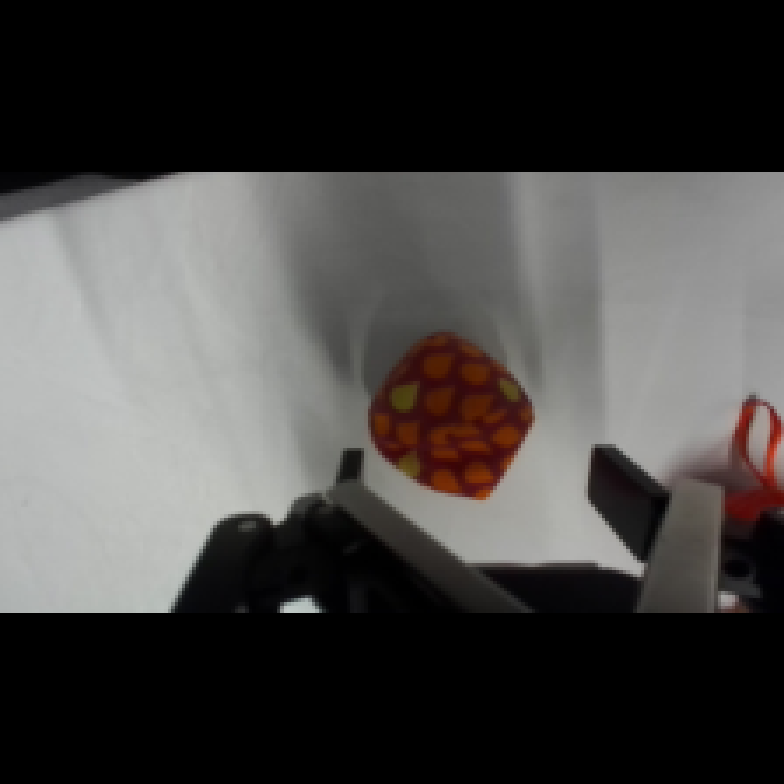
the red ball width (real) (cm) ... 6.0
